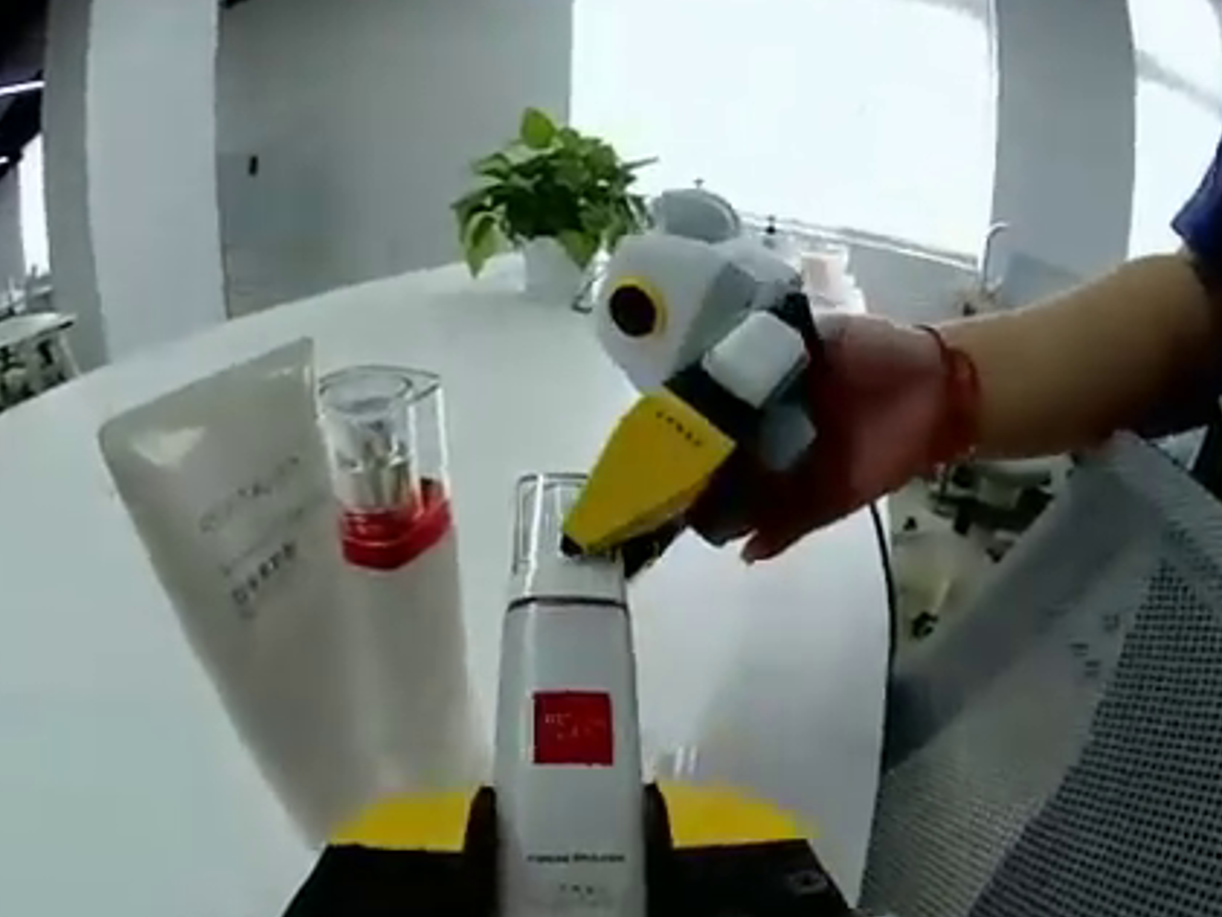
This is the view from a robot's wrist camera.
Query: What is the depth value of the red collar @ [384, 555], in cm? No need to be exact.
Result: 17cm
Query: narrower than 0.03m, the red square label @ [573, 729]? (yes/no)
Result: yes
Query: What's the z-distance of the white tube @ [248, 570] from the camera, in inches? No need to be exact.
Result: 5in
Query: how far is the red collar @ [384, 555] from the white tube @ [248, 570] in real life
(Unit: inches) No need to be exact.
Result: 2in
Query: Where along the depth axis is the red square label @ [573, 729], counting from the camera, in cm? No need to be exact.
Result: 11cm
